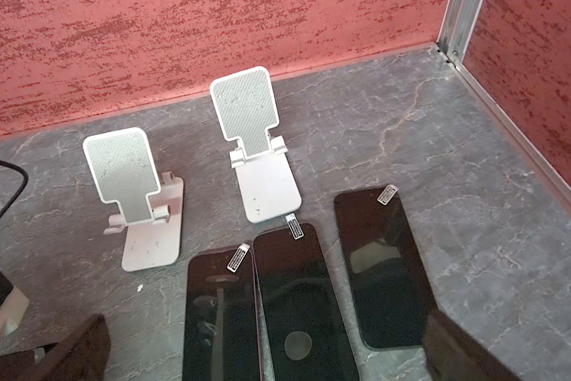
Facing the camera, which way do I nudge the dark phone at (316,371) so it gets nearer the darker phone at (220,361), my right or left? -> right
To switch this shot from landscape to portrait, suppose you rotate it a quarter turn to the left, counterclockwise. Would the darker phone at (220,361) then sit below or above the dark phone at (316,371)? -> below
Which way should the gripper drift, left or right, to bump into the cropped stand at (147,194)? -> left
